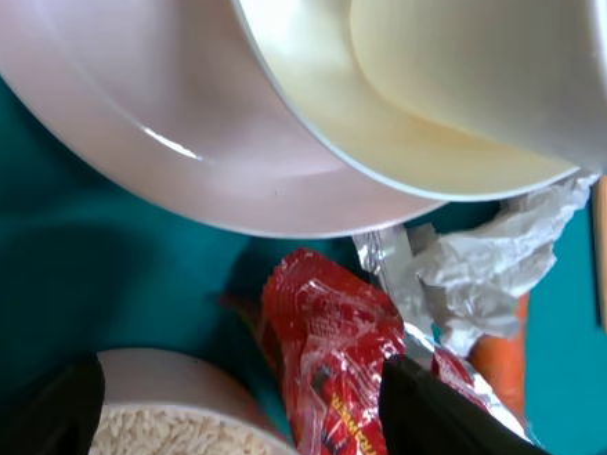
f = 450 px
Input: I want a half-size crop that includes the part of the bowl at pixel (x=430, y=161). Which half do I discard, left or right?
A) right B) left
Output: B
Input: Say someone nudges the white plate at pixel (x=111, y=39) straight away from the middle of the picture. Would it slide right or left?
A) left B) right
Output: A
